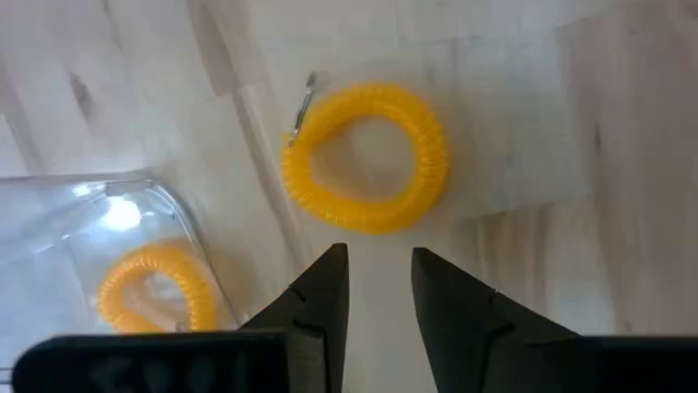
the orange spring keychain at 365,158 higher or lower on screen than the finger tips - higher
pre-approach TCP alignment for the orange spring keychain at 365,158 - 5 mm left, 27 mm up
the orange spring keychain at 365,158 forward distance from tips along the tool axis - 22 mm
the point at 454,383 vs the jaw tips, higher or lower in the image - lower
